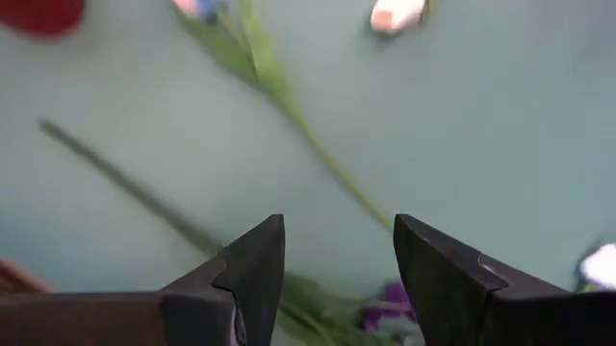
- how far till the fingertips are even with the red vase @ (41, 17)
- 0.10 m.
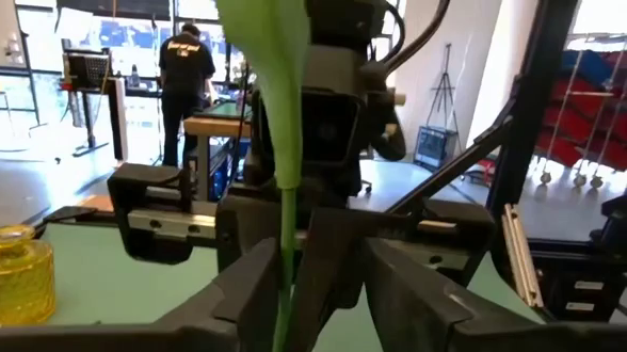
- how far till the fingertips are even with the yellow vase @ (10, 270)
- 0.20 m.
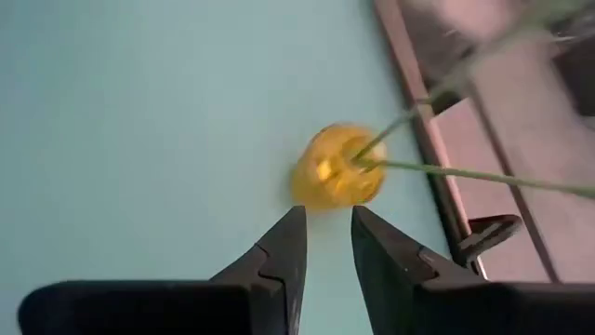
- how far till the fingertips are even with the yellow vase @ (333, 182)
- 0.14 m.
